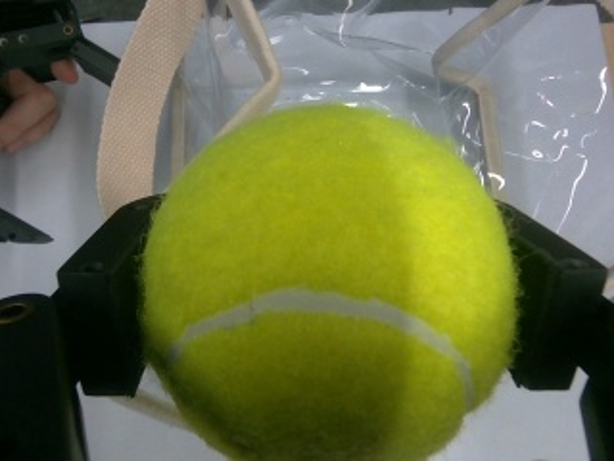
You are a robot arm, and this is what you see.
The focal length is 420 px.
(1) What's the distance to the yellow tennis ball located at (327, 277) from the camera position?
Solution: ~60 millimeters
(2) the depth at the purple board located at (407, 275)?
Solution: Not found
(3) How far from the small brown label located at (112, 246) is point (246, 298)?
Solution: Not in the image
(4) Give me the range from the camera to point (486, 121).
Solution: ~335 millimeters
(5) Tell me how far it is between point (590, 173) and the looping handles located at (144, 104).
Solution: ~329 millimeters
